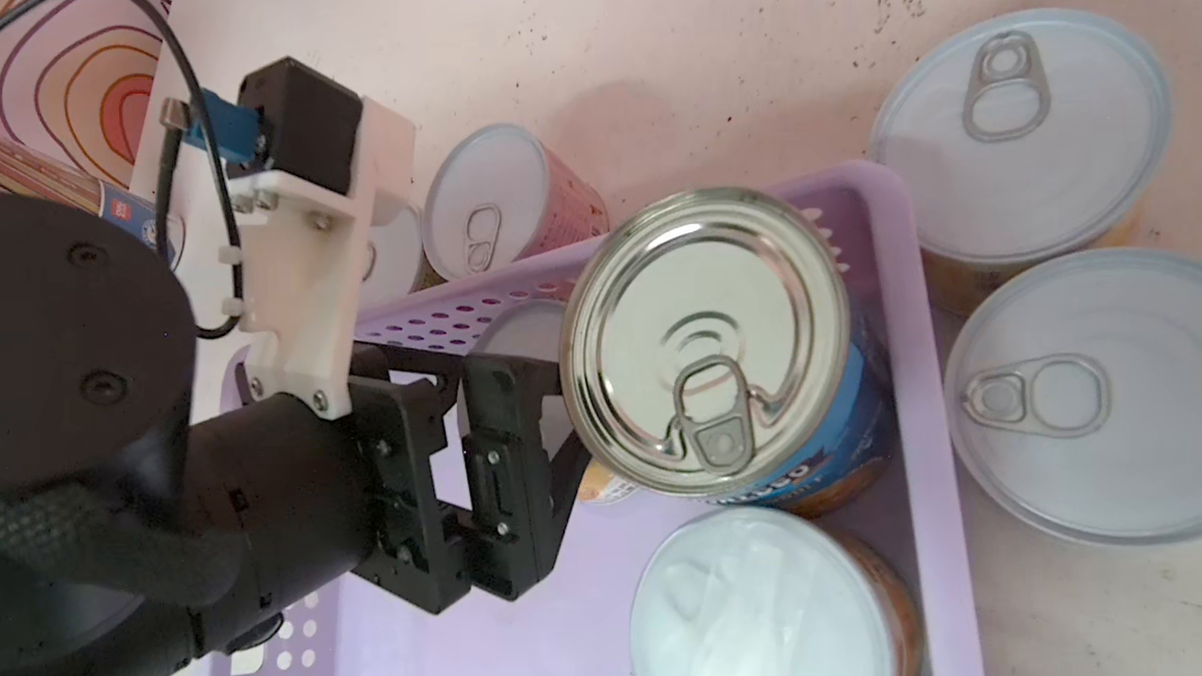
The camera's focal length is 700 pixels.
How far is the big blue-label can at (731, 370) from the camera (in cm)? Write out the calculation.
Physical size ≈ 8.5 cm
Edge pixels: (713, 500), (756, 192)
Size in the image = sqrt((756 - 713)^2 + (500 - 192)^2) = 311 px
Depth = focal length * physical size / size in the image = 700 * 8.5 / 311 = 19.1 cm
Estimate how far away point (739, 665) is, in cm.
20.4
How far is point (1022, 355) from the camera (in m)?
0.20
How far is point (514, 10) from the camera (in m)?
0.44
